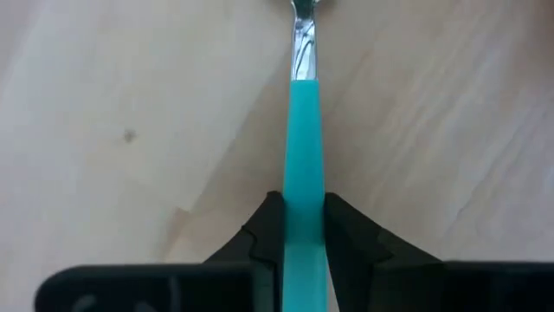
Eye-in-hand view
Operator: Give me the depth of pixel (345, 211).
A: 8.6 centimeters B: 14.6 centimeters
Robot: A
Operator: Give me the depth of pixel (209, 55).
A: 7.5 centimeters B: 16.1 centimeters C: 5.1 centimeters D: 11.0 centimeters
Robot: D
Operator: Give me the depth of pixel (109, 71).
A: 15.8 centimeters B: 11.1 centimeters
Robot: B
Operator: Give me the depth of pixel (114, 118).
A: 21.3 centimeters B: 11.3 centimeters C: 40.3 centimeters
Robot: B
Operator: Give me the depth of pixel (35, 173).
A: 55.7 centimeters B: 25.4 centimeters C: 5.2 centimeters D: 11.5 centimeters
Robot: D
